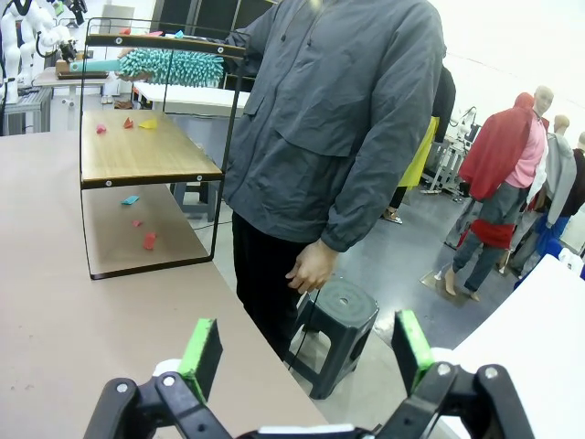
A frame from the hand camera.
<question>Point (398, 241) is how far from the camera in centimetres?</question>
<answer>279.7 cm.</answer>
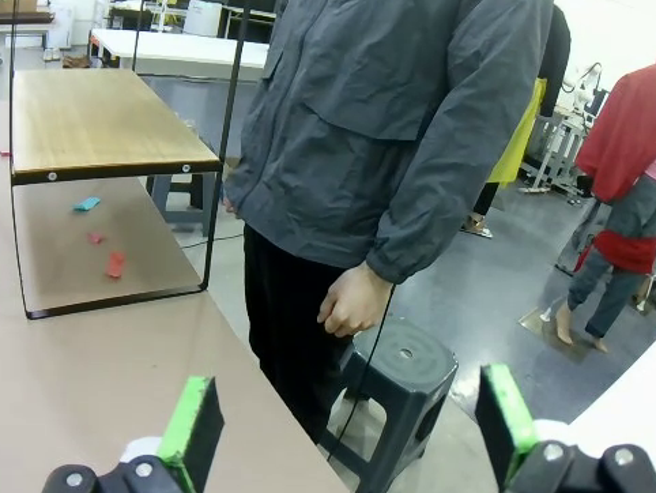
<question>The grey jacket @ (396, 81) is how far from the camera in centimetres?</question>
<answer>58.2 cm.</answer>
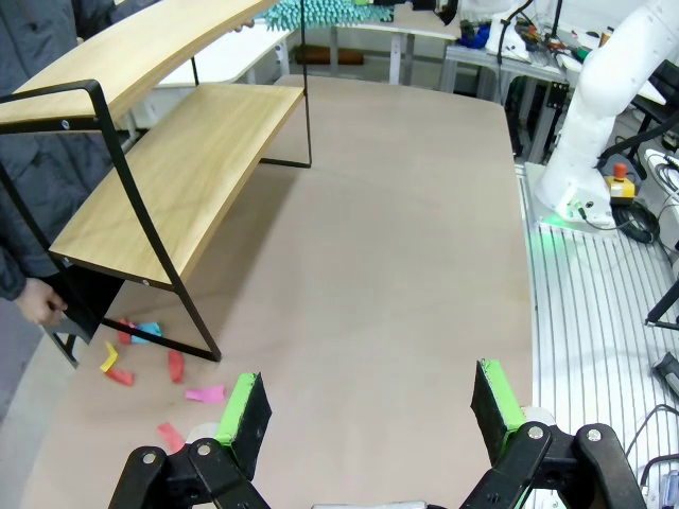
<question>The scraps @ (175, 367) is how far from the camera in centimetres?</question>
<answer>44.3 cm.</answer>
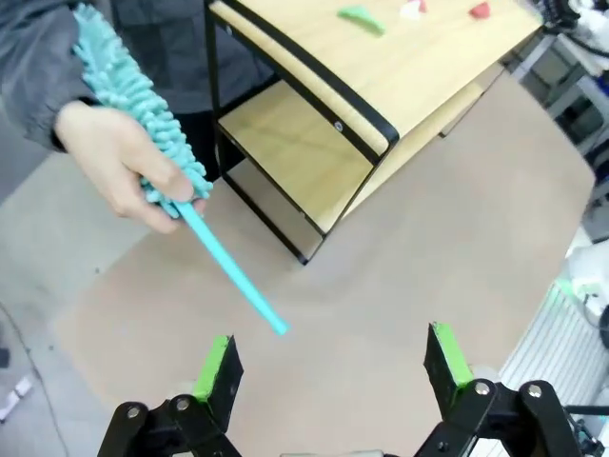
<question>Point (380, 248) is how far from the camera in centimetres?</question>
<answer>56.8 cm.</answer>
